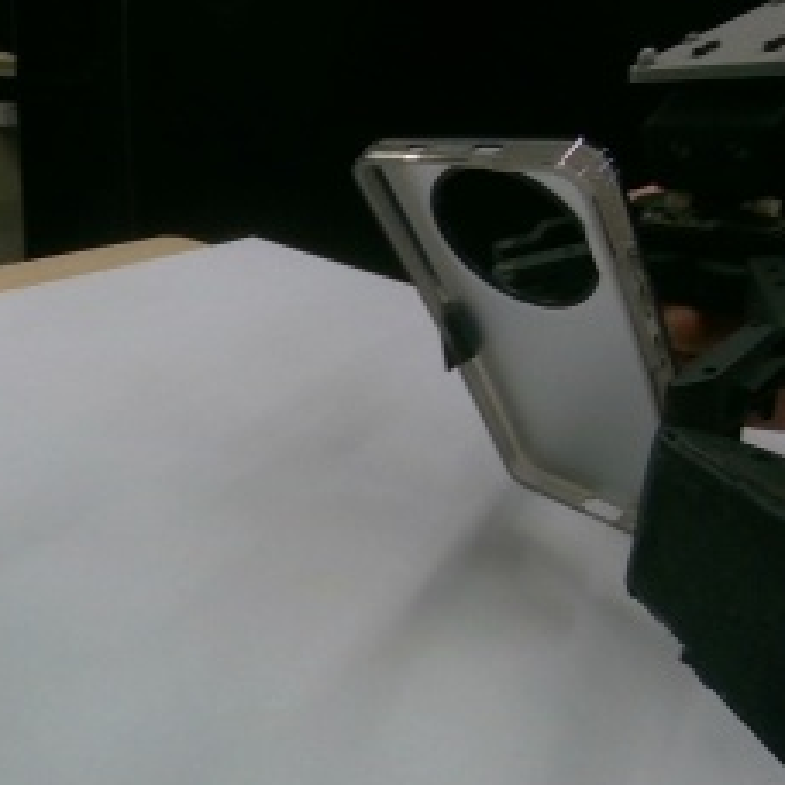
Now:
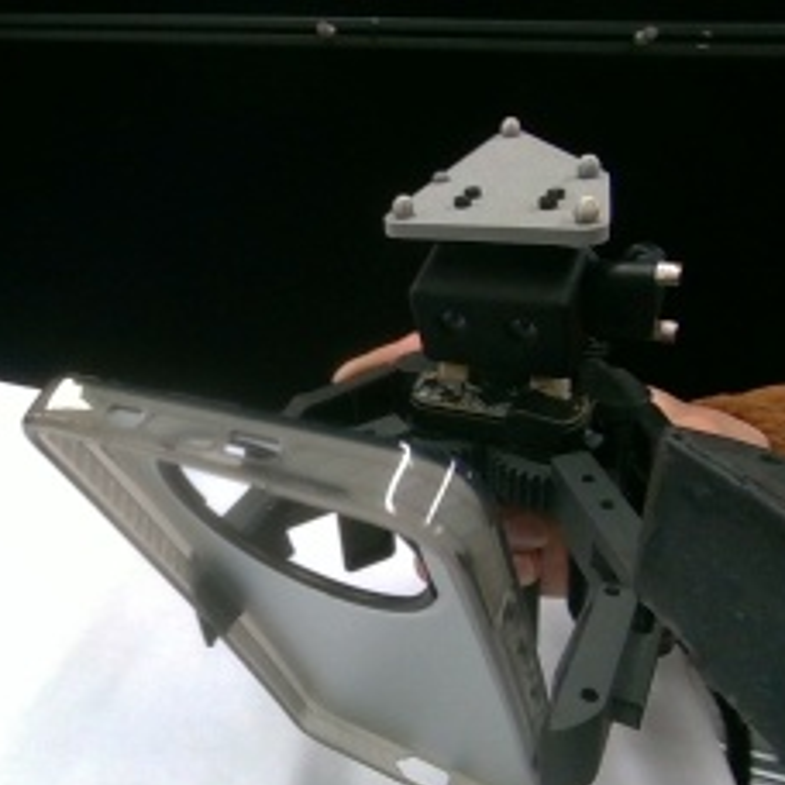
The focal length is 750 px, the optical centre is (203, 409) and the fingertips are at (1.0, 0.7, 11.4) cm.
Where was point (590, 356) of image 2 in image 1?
out of view
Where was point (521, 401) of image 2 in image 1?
[731, 217]
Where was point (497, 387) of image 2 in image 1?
[712, 208]
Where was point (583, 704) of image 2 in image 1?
[703, 373]
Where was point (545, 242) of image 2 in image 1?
[760, 74]
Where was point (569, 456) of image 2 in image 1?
[764, 258]
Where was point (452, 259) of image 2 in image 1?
[684, 100]
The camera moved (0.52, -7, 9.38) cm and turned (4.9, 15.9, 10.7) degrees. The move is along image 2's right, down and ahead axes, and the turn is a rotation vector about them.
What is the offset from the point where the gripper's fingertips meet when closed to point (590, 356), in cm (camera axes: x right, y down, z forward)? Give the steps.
Match in image 1: out of view, so can't triangulate
Depth ≈ 21.5 cm
Right of the camera = (x − centre x) × depth ÷ focal length = (590 − 203) × 21.5 ÷ 750 = 11.1 cm
Down from the camera = (y − centre y) × depth ÷ focal length = (356 − 409) × 21.5 ÷ 750 = -1.5 cm
Offset = (right, down, depth) − fingertips = (11.1, -1.5, 21.5) − (1.0, 0.7, 11.4) = (10.1, -2.2, 10.1) cm
Would closing now pinch that exact spot? no
